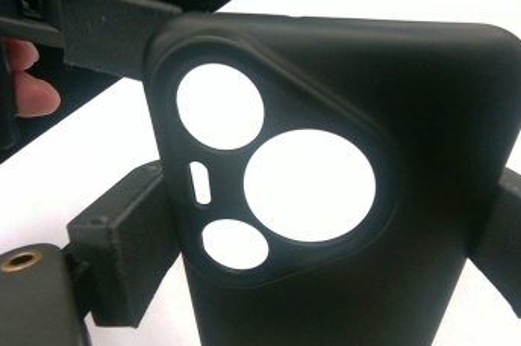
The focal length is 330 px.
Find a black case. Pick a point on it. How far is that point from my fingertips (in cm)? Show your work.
Where the fingertips would meet: pixel (317, 200), depth ≈ 11.2 cm
Black case: pixel (414, 86), depth ≈ 6.0 cm
Forward = object depth − fingertip depth = 6.0 − 11.2 = -5.2 cm
Right of the fingertips ≈ 1.3 cm
Down from the fingertips ≈ -2.4 cm
Total distance = √(forward² + right² + down²) = √((-5.2)² + 1.3² + (-2.4)²) = 5.9 cm
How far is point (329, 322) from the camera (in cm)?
9.2
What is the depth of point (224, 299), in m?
0.092
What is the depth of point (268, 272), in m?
0.085
